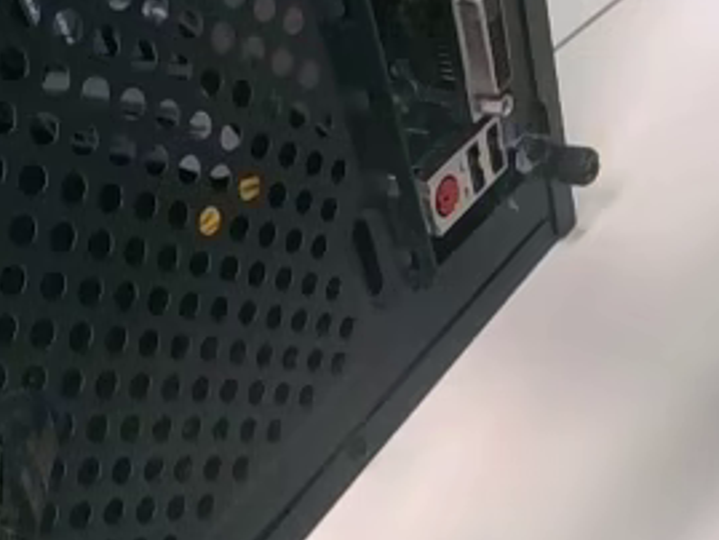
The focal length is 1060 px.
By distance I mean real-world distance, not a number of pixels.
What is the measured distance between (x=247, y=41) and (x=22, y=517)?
107 millimetres

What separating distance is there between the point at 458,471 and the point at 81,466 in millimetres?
94

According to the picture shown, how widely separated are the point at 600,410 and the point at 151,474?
10.6 centimetres

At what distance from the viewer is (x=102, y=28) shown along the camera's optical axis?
0.158 meters

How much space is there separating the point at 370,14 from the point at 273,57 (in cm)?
2.5

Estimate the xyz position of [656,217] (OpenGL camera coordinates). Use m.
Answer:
(0.078, 0.013, -0.284)

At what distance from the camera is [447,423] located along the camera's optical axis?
0.804 ft

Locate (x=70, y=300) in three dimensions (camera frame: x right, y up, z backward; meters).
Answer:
(-0.044, -0.005, -0.161)

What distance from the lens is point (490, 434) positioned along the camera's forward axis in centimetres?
24.0

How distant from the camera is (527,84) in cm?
25.6

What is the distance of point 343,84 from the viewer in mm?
203

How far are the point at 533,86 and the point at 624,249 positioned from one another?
0.051 metres

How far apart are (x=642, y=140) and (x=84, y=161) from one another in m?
0.194

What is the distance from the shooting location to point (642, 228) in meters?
0.282

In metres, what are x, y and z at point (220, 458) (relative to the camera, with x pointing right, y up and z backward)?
(-0.026, -0.035, -0.196)

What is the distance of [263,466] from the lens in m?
0.207

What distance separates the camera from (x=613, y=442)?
0.751ft

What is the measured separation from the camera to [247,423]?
0.658 ft
